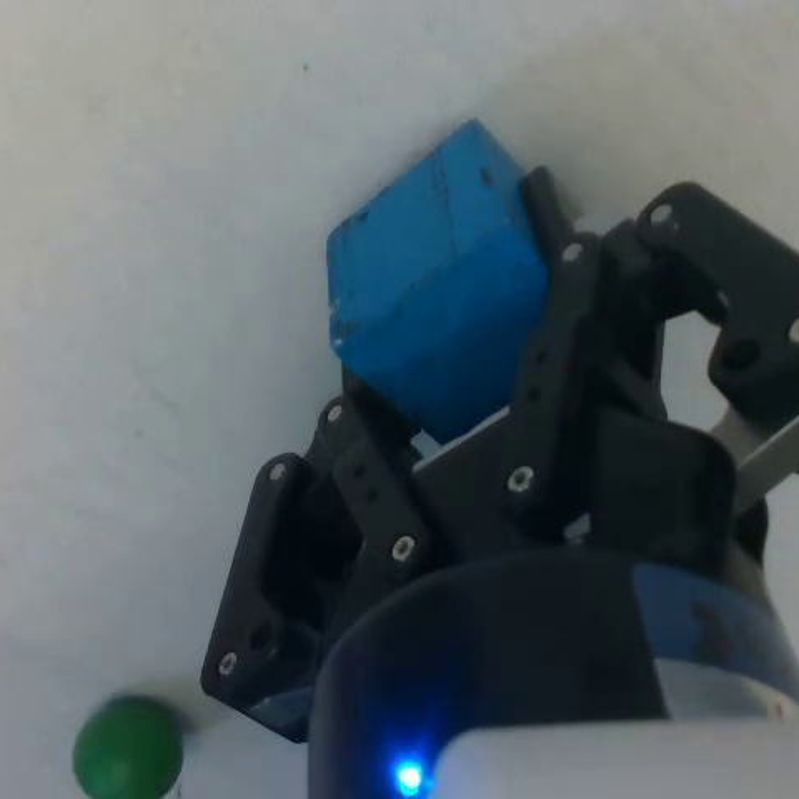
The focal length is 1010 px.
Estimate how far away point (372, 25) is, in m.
0.250
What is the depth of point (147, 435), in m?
0.335
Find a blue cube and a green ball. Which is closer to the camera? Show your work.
Blue cube: at (435, 267), depth ~ 23.0 cm
Green ball: at (129, 748), depth ~ 40.4 cm
Comparison: 23.0 < 40.4
Answer: blue cube
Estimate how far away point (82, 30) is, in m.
0.249
